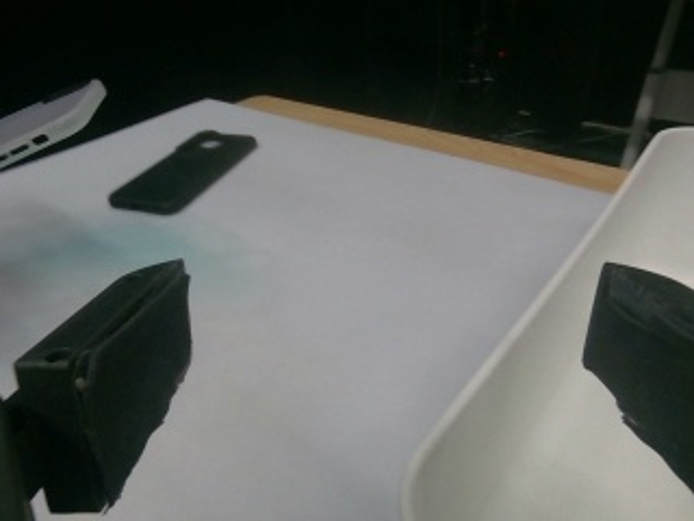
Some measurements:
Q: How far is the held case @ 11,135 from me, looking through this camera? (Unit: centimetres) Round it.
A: The depth is 25 cm.
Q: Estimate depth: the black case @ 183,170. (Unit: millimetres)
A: Somewhere near 467 mm.
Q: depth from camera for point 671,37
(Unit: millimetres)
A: Its depth is about 1344 mm.
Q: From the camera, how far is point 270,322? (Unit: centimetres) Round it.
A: Close to 29 cm.
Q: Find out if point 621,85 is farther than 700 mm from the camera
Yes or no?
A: yes
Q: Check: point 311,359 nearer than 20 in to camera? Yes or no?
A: yes
